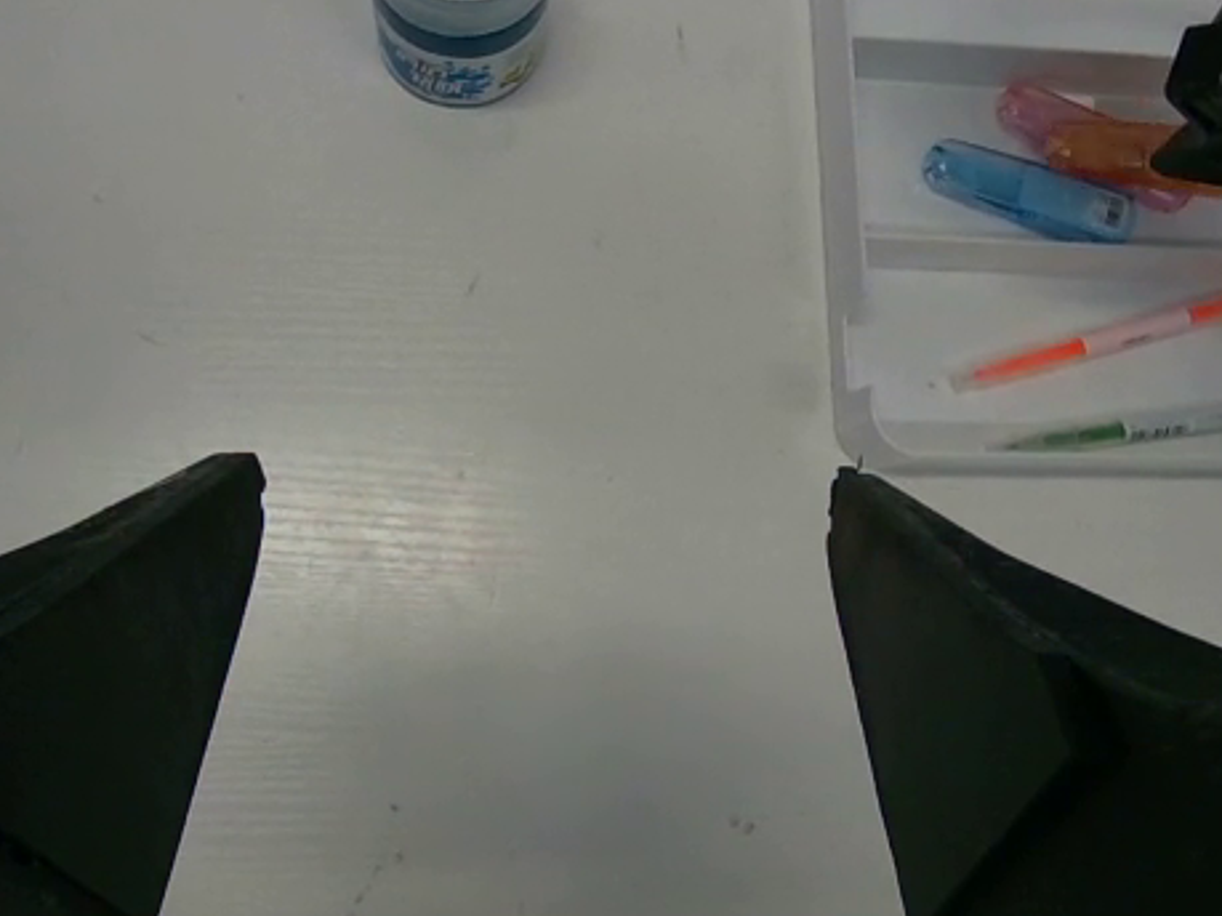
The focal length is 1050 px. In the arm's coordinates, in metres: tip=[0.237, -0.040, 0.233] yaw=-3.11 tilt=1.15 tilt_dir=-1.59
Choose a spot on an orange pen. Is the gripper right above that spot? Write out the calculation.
Orange pen: pixel (1114, 334)
Going straight down, the gripper lands at: (481, 583)
Error right in the image ~ 0.243 m
Error up in the image ~ 0.099 m
Image right, in the arm's axes = (cos(yaw), sin(yaw)) = (cos(-3.11), sin(-3.11)) = (-1.000, -0.032)
Image up, in the arm's axes = (-sin(yaw), cos(yaw)) = (0.032, -1.000)
Move = error right * image right + error up * image up = 0.243 * (-1.000, -0.032) + 0.099 * (0.032, -1.000) = (-0.240, -0.107) m
Target = tip + move = (0.237, -0.040) + (-0.240, -0.107) = (-0.003, -0.147) m
Length of the move = sqrt((-0.240)**2 + (-0.107)**2) = 0.263 m
Lined up (within 0.02 m)? 0.263 >= 0.02, so no
